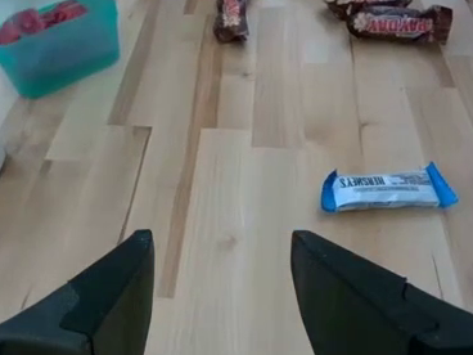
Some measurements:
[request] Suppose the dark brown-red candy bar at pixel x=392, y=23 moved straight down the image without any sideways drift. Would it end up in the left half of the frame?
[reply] no
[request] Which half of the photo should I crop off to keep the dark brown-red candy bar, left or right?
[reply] left
